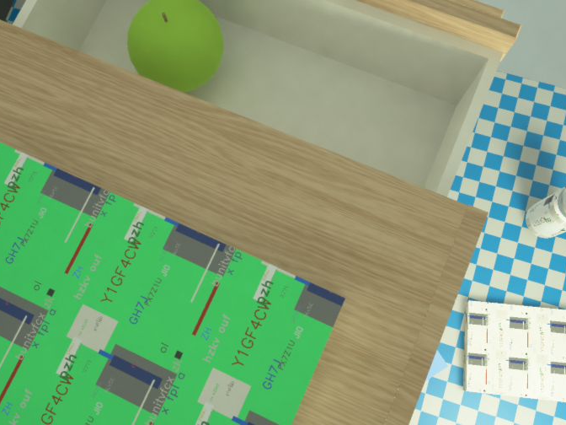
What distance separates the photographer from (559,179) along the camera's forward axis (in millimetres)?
1002

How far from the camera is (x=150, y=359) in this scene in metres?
0.319

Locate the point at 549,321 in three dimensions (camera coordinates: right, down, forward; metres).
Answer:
(0.418, 0.171, 0.933)

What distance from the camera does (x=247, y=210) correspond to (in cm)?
36.3

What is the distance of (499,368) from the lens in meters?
0.919

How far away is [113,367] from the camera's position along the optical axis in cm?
31.8

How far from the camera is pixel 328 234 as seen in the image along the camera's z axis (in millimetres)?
358

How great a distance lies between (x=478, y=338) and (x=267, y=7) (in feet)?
2.187

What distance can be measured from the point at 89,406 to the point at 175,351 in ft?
0.181

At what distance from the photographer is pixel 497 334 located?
93.0cm

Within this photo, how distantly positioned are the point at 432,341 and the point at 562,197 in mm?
613

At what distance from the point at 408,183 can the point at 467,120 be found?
0.081 m

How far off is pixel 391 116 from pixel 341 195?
6.43 inches

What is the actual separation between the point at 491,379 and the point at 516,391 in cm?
4.1

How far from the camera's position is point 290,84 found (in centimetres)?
50.8

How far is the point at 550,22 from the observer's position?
1965 mm

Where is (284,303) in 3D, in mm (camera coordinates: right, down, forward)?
(1, 51, 324)

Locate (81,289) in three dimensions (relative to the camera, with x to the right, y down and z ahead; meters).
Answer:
(-0.115, 0.044, 0.328)
